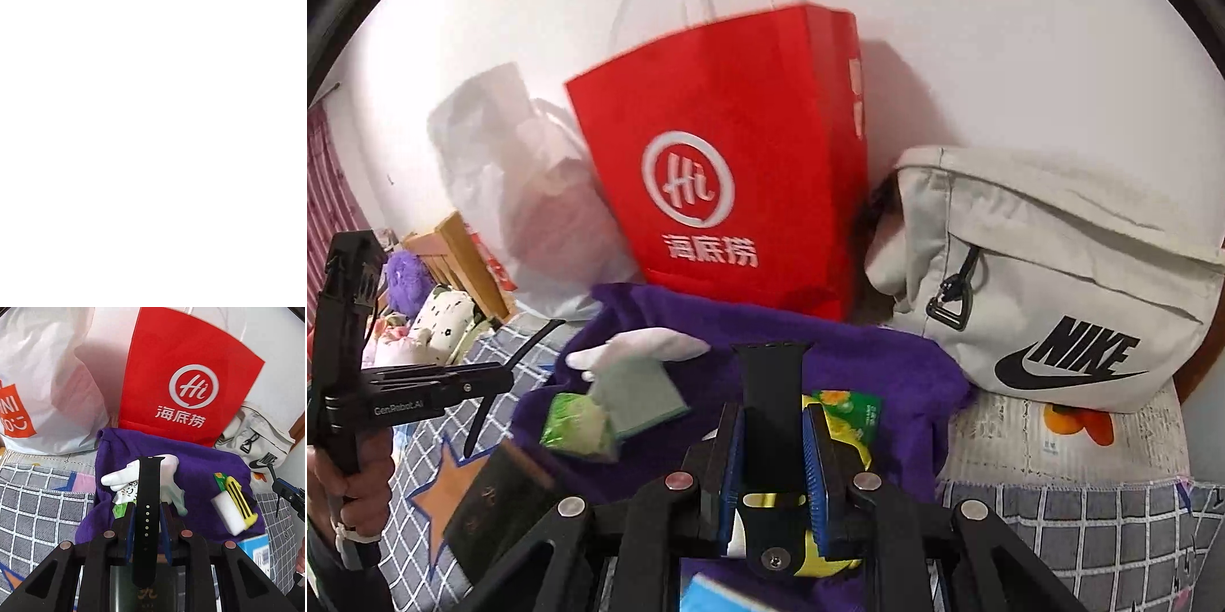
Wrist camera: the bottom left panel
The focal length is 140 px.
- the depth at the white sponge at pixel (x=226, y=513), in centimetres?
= 21.0
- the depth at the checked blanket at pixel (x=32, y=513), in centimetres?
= 15.9
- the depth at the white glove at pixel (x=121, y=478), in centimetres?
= 21.0
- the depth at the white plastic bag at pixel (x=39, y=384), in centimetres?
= 10.4
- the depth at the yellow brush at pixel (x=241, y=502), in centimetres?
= 22.3
